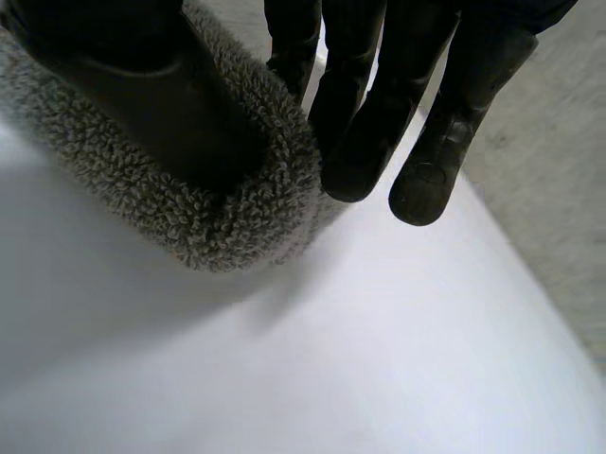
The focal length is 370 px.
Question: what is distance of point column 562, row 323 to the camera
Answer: 56.1 cm

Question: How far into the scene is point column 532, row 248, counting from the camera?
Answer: 58.5 cm

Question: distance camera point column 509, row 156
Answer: 57.7 cm

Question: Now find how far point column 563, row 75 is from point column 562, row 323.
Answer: 36.6 cm

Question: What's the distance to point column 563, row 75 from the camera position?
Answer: 52.2 cm

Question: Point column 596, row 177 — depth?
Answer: 52.5 cm

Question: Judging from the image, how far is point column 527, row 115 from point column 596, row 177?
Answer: 12.8 cm

